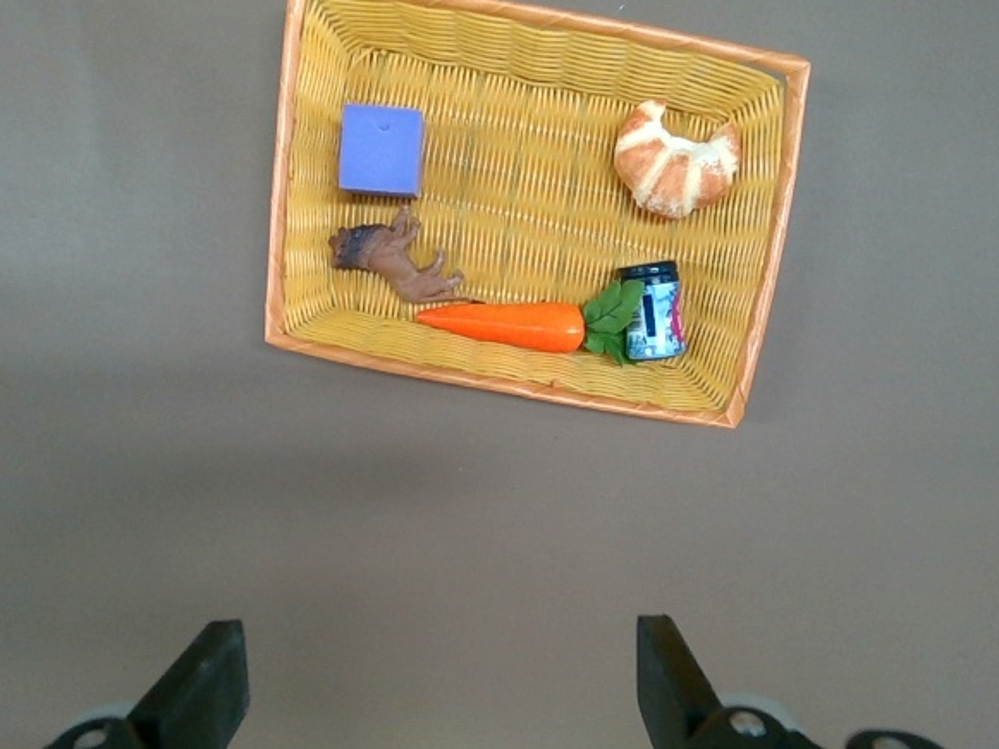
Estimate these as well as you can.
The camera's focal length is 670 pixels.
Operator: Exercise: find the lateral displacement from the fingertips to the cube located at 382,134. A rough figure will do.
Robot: 65 millimeters left.
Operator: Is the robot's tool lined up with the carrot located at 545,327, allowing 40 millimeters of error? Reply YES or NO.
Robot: NO.
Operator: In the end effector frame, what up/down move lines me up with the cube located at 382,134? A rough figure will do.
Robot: 209 millimeters up.
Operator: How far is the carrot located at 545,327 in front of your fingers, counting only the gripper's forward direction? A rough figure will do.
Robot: 397 millimeters.
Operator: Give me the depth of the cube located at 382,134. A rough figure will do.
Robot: 501 millimeters.
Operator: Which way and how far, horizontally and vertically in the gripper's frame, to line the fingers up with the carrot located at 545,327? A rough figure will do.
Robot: 63 millimeters right and 62 millimeters up.
